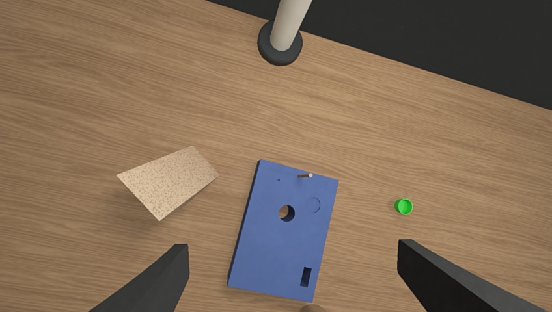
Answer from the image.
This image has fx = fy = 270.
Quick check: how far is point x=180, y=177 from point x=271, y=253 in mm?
~196 millimetres.
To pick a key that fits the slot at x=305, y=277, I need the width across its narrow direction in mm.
~14 millimetres.
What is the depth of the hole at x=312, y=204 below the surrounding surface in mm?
~4 millimetres.
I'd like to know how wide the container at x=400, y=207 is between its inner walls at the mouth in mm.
~29 millimetres.
